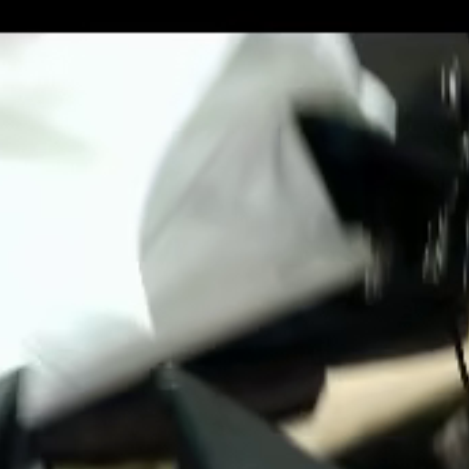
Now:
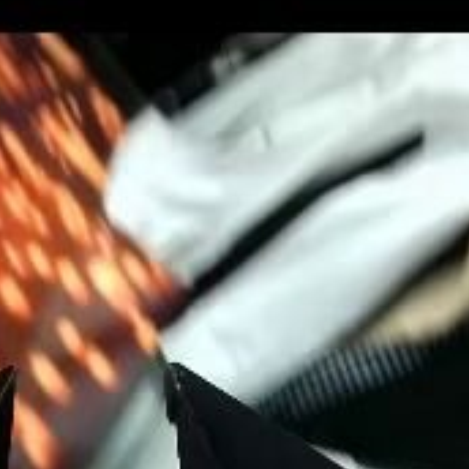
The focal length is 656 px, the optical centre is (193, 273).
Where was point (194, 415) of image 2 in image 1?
on the gripper
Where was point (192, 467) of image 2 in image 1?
on the gripper
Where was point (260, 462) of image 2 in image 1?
on the gripper
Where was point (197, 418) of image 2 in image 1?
on the gripper
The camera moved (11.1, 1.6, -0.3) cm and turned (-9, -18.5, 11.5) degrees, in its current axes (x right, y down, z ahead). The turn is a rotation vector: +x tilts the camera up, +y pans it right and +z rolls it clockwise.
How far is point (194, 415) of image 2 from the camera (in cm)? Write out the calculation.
Match in image 1: it moves with the camera, so can't triangulate
Estimated depth: about 13.4 cm
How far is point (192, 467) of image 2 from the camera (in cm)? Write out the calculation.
Match in image 1: it moves with the camera, so can't triangulate
Estimated depth: about 14.1 cm
